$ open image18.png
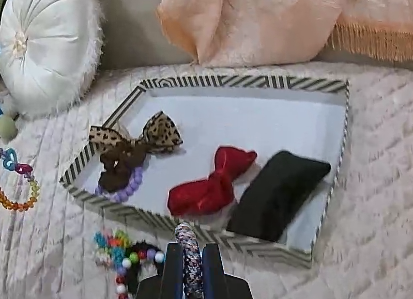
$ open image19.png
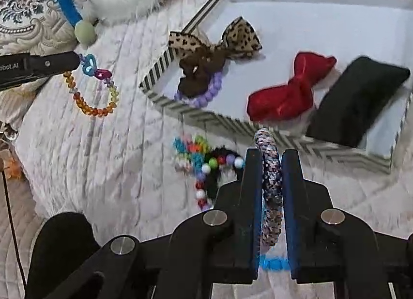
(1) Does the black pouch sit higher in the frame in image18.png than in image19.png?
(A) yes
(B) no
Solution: (B) no
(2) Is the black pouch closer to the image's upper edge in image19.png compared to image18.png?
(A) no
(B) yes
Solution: (B) yes
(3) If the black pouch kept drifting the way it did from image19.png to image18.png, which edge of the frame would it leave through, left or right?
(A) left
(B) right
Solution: (A) left
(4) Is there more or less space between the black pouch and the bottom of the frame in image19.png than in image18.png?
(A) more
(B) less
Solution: (A) more
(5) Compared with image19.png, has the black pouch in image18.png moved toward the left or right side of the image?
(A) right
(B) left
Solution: (B) left
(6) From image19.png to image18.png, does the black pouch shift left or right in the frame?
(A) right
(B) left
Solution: (B) left
